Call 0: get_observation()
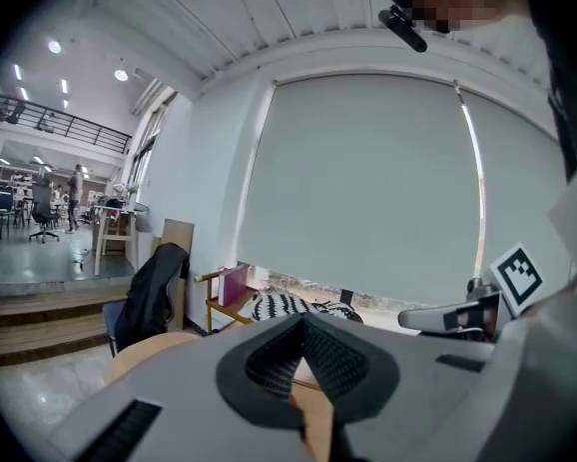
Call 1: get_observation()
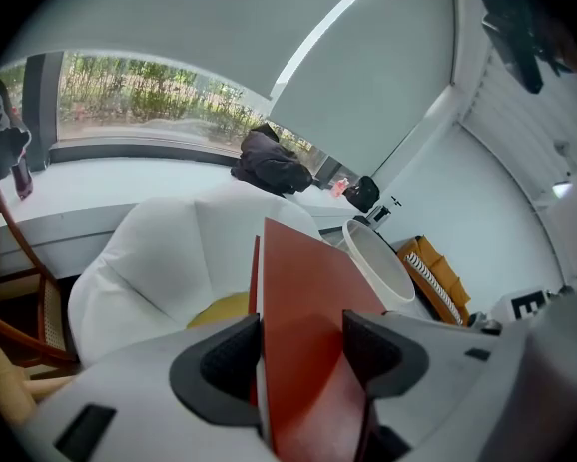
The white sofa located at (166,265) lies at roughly 0.293 m from the camera.
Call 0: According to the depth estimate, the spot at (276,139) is 1.177 m from the camera.
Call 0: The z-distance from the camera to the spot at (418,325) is 0.136 m.
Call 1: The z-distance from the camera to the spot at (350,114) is 0.742 m.
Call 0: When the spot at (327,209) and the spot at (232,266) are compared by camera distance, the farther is the spot at (232,266).
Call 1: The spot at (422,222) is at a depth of 2.059 m.
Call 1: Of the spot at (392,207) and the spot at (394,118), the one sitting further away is the spot at (392,207).
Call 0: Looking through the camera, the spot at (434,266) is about 0.643 m away.
